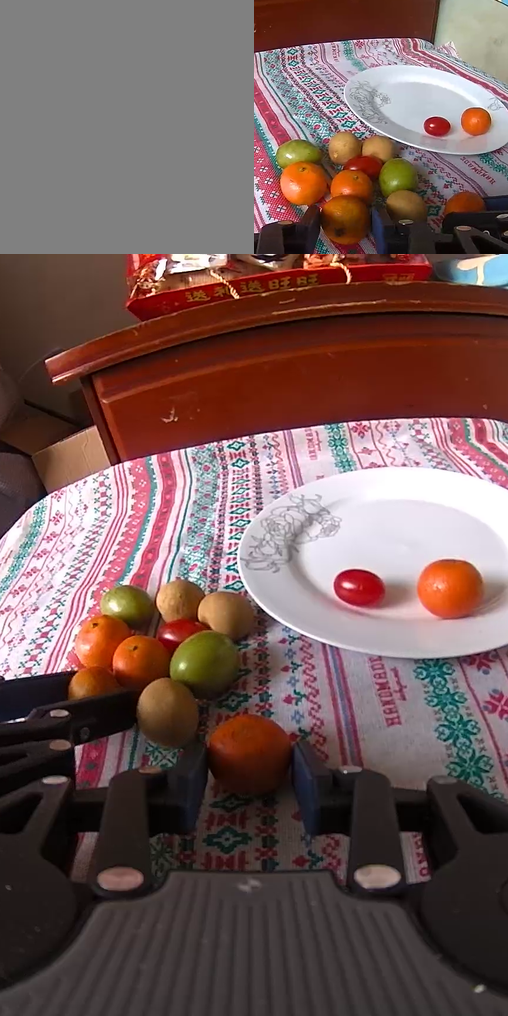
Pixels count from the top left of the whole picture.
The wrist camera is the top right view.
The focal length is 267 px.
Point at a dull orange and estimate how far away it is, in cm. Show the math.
Pixel: (345, 218)
Endpoints: (345, 195), (345, 245)
Size in pixels = 245 - 195 = 50 px
True size ~ 3.0 cm
Depth = focal length * true size / size in pixels = 267 * 3.0 / 50 = 16.0 cm
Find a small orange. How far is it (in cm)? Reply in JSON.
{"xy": [476, 121], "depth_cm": 24.7}
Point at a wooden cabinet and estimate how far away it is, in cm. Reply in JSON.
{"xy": [311, 7], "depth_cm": 34.8}
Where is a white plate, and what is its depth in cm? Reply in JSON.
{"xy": [383, 86], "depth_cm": 33.4}
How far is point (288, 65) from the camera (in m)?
0.37
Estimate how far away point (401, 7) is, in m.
0.43
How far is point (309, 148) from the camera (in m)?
0.21
